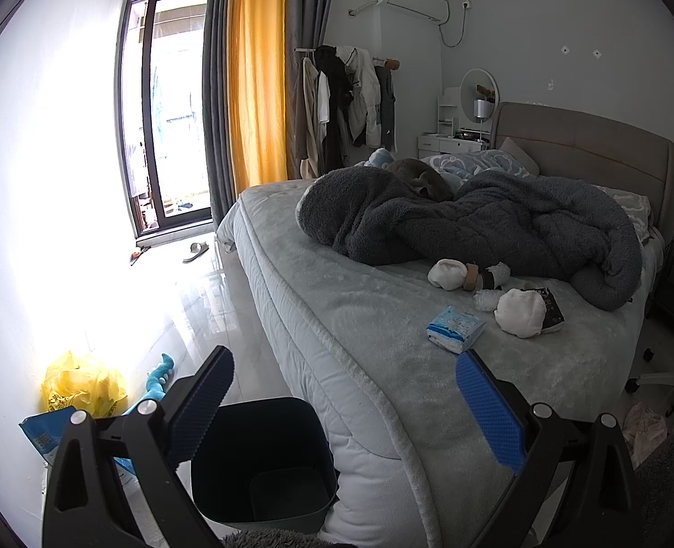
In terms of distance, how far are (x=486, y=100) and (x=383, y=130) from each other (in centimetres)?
107.1

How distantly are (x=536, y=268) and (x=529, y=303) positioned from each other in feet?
0.735

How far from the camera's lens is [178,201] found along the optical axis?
6.776 feet

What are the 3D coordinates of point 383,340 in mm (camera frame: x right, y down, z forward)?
(58, 82, 335)

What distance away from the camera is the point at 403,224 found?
487 millimetres

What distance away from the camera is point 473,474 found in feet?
0.582

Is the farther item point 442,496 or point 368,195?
point 368,195

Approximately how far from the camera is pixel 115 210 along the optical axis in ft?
4.844

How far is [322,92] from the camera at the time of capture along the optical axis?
1.602 m

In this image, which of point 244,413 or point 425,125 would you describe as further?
point 425,125

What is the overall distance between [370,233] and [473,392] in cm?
41.8

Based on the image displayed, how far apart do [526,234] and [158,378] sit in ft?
3.703

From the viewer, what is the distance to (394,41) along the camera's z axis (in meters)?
1.879

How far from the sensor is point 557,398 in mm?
213

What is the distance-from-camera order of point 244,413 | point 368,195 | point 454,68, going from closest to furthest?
point 244,413 < point 368,195 < point 454,68

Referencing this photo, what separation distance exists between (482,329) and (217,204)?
6.411ft

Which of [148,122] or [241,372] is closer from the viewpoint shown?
[241,372]

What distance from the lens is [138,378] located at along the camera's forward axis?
2.537ft

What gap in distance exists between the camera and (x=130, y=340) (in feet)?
3.099

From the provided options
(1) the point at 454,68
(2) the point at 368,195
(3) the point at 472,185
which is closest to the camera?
(2) the point at 368,195

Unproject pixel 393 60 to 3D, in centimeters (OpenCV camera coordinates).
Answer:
(47.6, -183.9, 185.7)

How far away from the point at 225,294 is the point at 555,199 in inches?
52.07

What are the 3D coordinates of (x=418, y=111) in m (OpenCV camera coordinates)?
(0.784, -1.579, 2.304)
